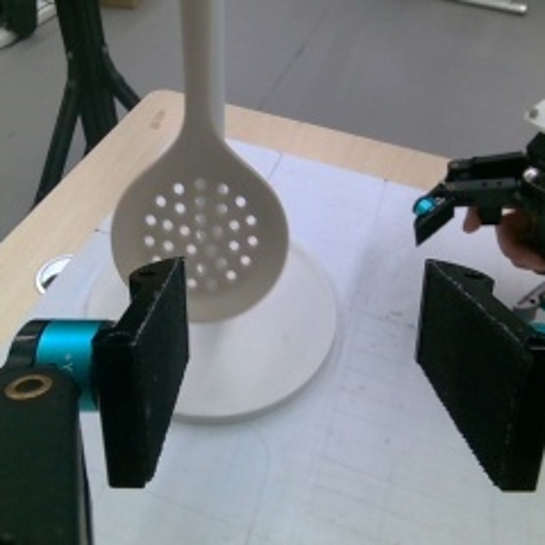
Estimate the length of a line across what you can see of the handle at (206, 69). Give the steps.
Real size ≈ 2.1 cm
Endpoints: (185, 69), (223, 69)
Size in the image = 223 - 185 = 38 px
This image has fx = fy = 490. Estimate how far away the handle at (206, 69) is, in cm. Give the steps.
Depth = focal length · real size / size in the image = 490 · 2.1 / 38 = 27.1 cm
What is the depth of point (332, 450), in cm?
35.2
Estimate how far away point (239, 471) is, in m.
0.338
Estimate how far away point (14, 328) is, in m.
0.411
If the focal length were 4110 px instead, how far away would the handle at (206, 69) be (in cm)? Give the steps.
Depth = focal length · real size / size in the image = 4110 · 2.1 / 38 = 227.1 cm
